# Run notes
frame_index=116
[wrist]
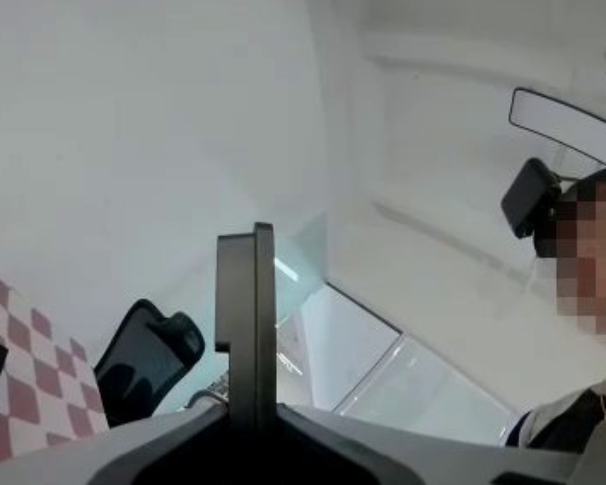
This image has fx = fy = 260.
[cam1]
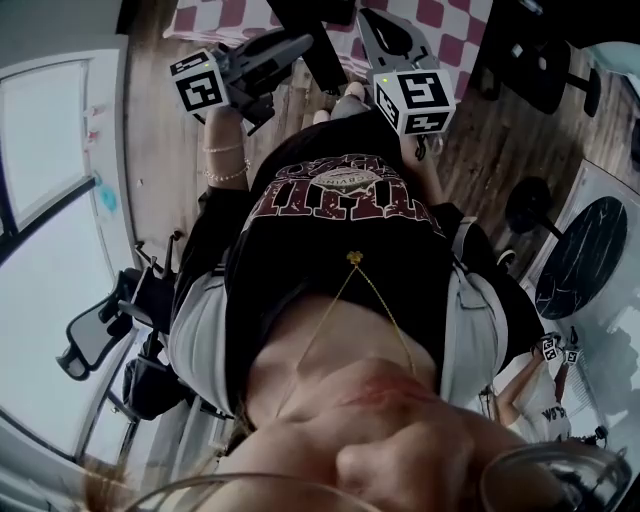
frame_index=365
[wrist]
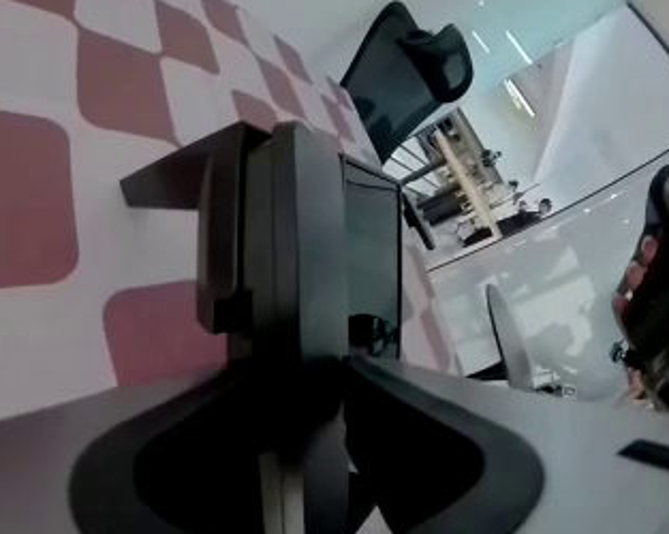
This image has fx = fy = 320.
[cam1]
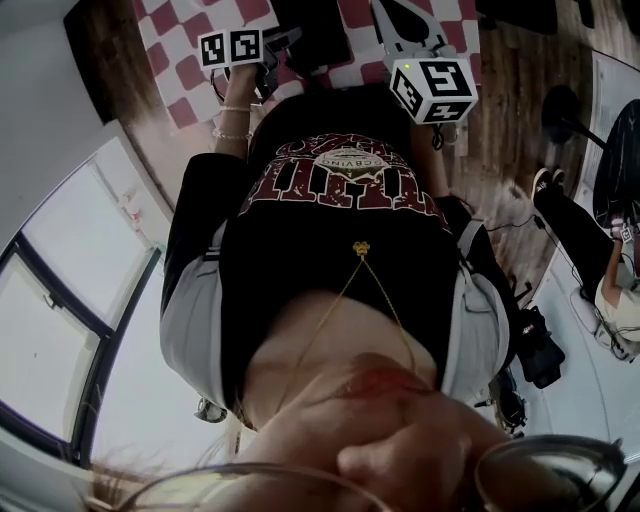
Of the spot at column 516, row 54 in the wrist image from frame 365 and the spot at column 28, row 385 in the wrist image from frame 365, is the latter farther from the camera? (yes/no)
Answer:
No.
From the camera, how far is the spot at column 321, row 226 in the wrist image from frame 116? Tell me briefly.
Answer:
Somewhere near 6.5 ft.
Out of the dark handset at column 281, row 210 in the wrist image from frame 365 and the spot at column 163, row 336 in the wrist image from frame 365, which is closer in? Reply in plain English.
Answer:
The dark handset at column 281, row 210 in the wrist image from frame 365, it seems.
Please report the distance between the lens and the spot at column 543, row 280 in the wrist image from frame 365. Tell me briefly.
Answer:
The depth is 5.5 ft.
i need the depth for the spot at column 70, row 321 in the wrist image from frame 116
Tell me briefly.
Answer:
Depth: 2.9 ft.
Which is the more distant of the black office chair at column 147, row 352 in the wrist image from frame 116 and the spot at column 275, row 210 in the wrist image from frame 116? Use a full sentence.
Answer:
I'd go with the spot at column 275, row 210 in the wrist image from frame 116.
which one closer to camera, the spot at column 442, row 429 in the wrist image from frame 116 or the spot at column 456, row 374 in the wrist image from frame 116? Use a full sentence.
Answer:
The spot at column 442, row 429 in the wrist image from frame 116 is nearer the lens.
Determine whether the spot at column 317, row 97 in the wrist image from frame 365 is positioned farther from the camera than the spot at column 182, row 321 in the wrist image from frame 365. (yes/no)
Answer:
Yes.
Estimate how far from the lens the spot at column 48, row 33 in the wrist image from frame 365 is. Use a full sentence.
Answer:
The camera is 0.4 ft from the spot at column 48, row 33 in the wrist image from frame 365.
